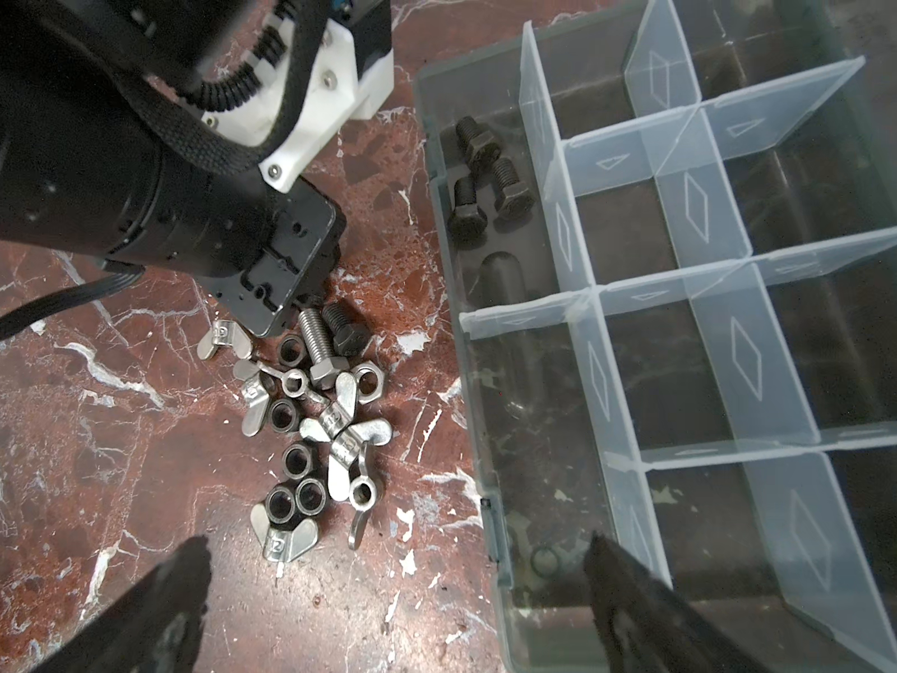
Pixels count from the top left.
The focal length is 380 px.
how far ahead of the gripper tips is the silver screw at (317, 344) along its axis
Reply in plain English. Around 15.6 cm forward.
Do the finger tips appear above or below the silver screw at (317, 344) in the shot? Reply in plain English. The finger tips appear below the silver screw at (317, 344) in the shot.
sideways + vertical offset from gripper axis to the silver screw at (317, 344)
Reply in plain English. Go 4.7 cm left and 2.6 cm down.
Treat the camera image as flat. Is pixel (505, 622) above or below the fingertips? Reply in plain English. Pixel (505, 622) appears below the fingertips in the camera image.
